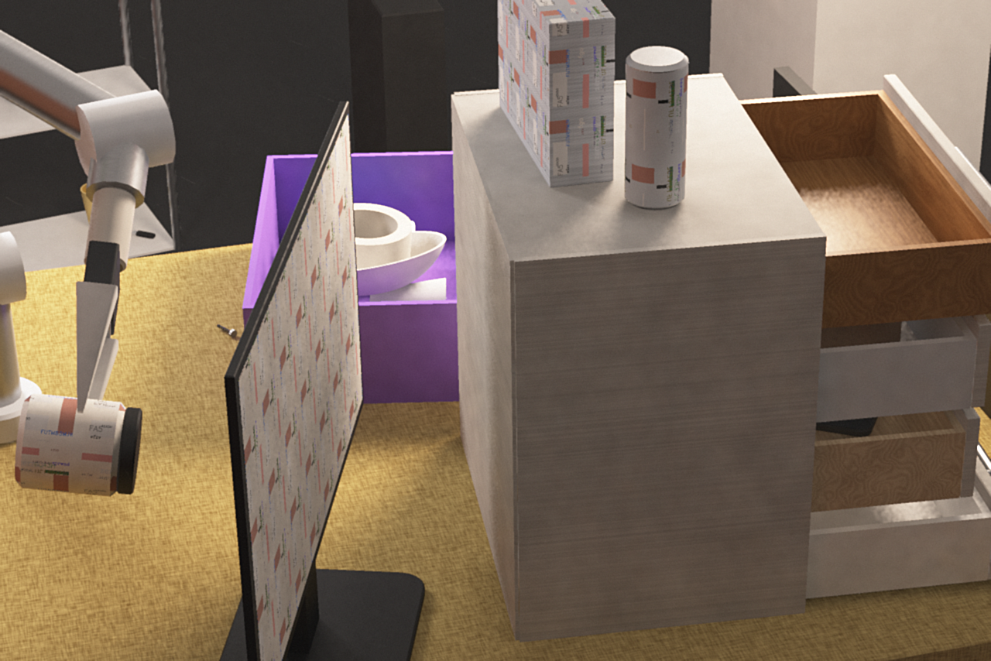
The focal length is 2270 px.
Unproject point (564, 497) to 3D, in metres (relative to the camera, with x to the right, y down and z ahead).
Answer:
(0.061, 0.147, 2.003)

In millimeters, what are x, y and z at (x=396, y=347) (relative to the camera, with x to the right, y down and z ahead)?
(-106, 18, 2426)

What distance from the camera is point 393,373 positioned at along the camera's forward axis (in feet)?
8.010

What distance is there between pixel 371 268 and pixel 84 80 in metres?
0.401

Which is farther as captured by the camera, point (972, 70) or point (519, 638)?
point (972, 70)

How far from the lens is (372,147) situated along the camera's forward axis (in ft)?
15.826

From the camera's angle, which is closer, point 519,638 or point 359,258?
point 519,638

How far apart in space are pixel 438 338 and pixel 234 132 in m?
2.885

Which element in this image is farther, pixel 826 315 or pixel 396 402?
pixel 396 402

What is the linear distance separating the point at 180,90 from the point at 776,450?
3.645m

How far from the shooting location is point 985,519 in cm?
209.9

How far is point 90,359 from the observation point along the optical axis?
6.752 ft

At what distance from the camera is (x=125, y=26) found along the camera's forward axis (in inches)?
184.83

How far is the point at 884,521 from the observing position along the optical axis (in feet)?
7.279

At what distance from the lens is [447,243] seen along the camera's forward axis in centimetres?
279.9

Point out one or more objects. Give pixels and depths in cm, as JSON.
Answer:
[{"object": "jar", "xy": [77, 446], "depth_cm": 203.7}, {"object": "box", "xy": [560, 85], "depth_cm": 197.2}]

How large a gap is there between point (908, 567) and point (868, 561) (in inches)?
1.61

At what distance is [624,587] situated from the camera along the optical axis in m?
2.058
